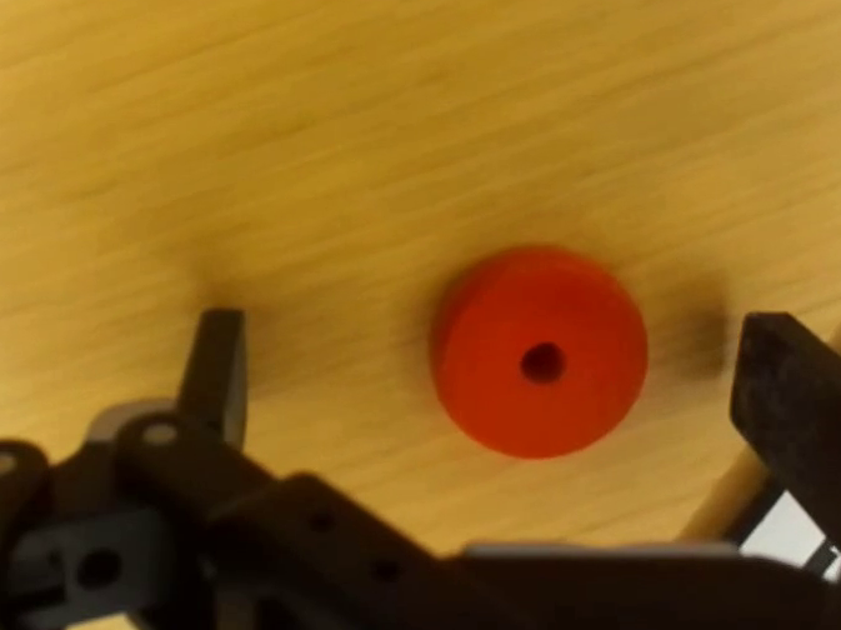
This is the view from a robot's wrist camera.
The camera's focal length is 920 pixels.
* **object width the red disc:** 1.4 in
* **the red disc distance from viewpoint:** 6.2 in
